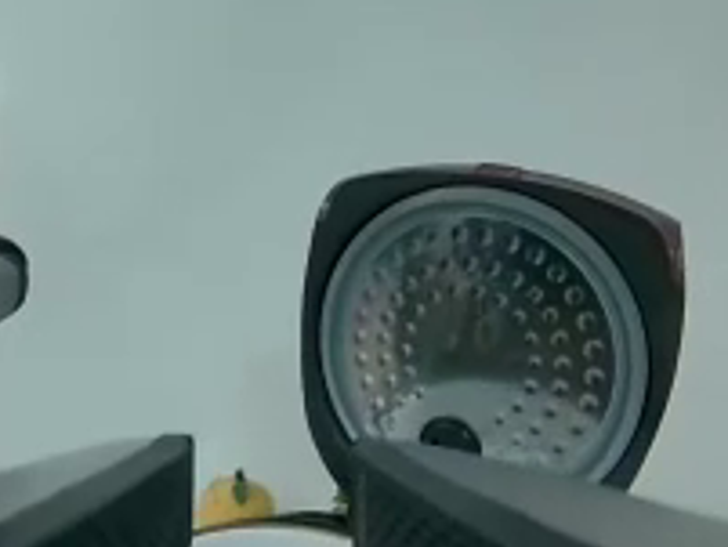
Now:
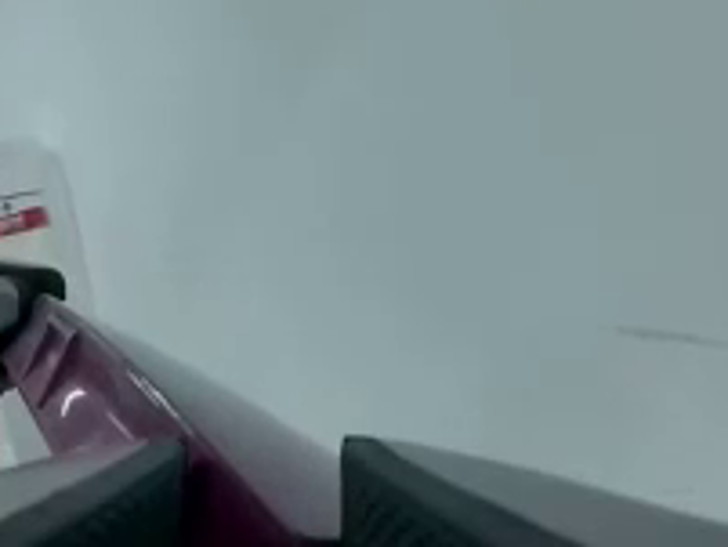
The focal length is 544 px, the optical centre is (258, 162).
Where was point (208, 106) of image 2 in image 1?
[207, 114]
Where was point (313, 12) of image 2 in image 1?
[351, 66]
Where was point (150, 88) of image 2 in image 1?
[139, 81]
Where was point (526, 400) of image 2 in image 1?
hidden
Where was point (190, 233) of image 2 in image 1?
[142, 226]
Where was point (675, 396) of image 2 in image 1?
hidden
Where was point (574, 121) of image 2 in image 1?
hidden
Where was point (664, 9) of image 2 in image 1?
[638, 145]
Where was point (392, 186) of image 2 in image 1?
hidden
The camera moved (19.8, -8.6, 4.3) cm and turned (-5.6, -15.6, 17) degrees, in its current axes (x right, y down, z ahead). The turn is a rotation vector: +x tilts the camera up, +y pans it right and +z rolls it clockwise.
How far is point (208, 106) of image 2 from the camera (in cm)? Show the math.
Same point in image 1: (207, 114)
Lens distortion: small
With the camera's turn undone = (207, 114) rotated by (5.6, 15.6, -17) degrees = (334, 55)
Parallax in x = 334 - 208 = 126 px
Pixels from centre = 334 - 258 = 76 px
Depth = (focal length × move right - pixels from centre × move ahead) / parallax = (544 × 19.8 - 76 × 4.3) / 126 = (10771.2 - 326.8) / 126 = 10444.4 / 126 = 82.9 cm
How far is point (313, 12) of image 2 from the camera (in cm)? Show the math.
Same point in image 1: (351, 66)
Lens distortion: small
With the camera's turn undone = (351, 66) rotated by (5.6, 15.6, -17) degrees = (472, -49)
Parallax in x = 472 - 313 = 159 px
Pixels from centre = 472 - 258 = 214 px
Depth = (focal length × move right - pixels from centre × move ahead) / parallax = (544 × 19.8 - 214 × 4.3) / 159 = (10771.2 - 920.2) / 159 = 9851 / 159 = 62.0 cm
